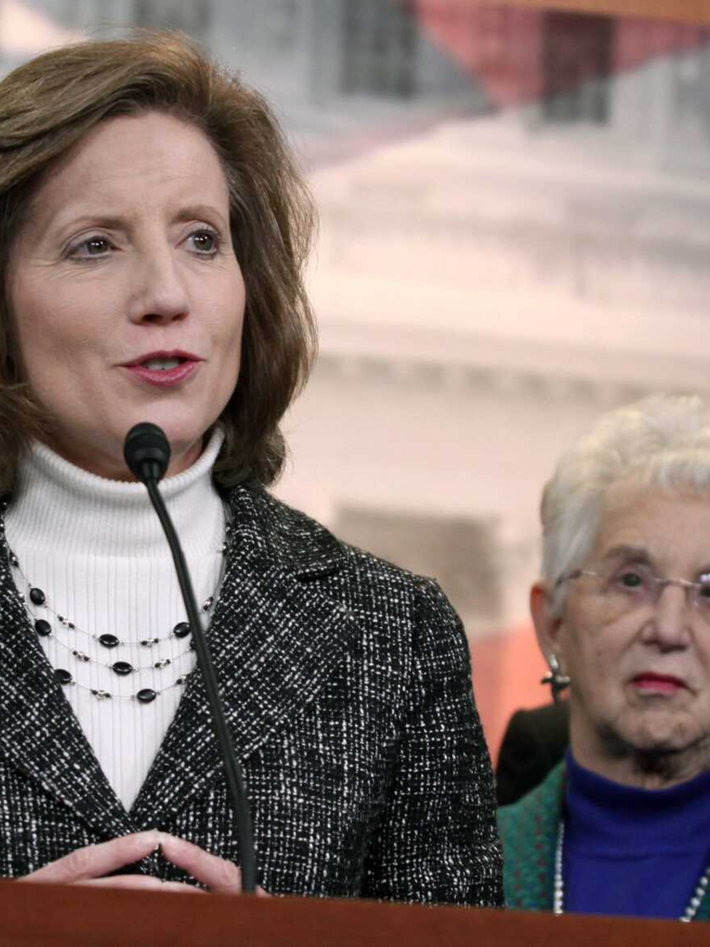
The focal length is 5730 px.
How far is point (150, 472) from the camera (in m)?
3.12
